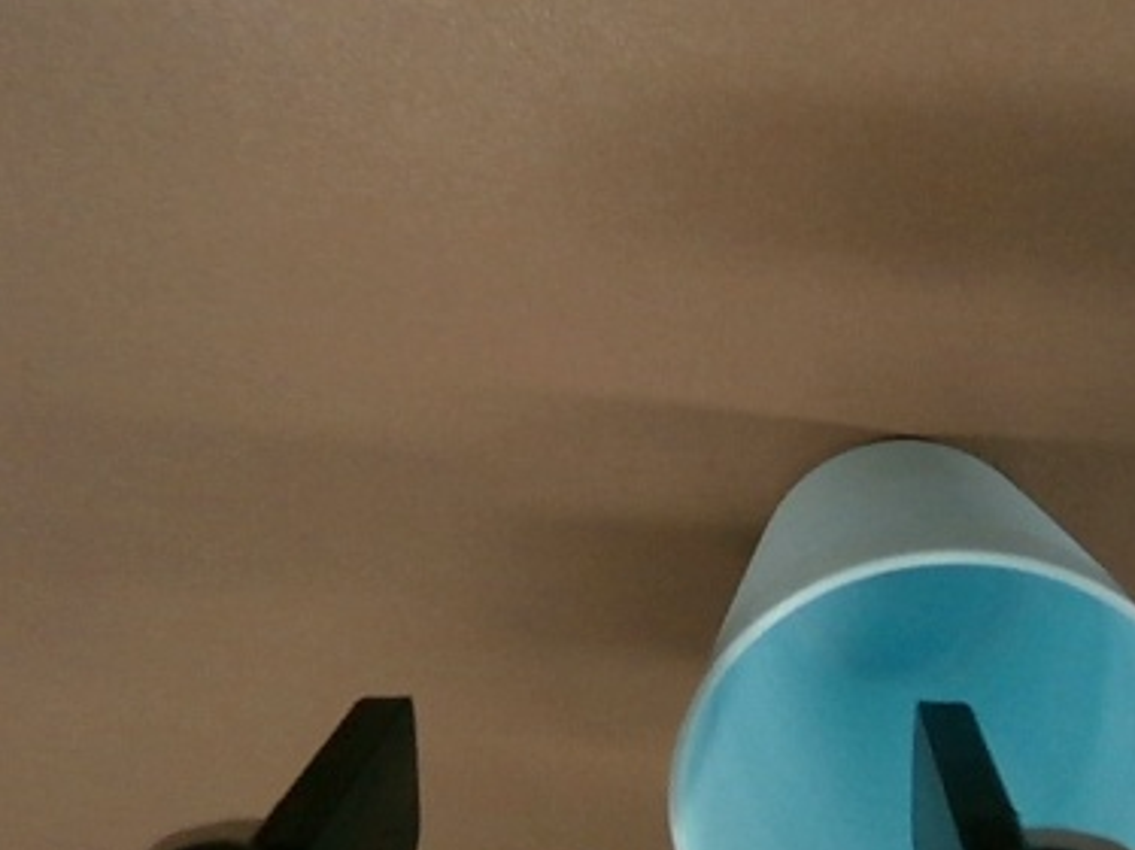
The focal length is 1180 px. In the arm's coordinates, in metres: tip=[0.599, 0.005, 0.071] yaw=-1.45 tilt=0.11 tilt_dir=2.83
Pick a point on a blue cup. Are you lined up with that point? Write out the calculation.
Blue cup: at (1018, 632)
Where the gripper would land: (661, 794)
Gap right in the image: about 0.063 m
Gap up in the image: about -0.007 m, after correcting for the viewing angle (in raw pixels, the point is above the landing spot)
Image right, in the arm's axes = (cos(yaw), sin(yaw)) = (cos(-1.45), sin(-1.45)) = (0.121, -0.993)
Image up, in the arm's axes = (-sin(yaw), cos(yaw)) = (0.993, 0.121)
Move = gap right * image right + gap up * image up = 0.063 * (0.121, -0.993) + (-0.007) * (0.993, 0.121) = (0.001, -0.063) m
Target = tip + move = (0.599, 0.005) + (0.001, -0.063) = (0.600, -0.058) m
Distance to move = sqrt(0.001^2 + (-0.063)^2) = 0.063 m
Lined up (within 0.02 m)? 0.063 >= 0.02, so no
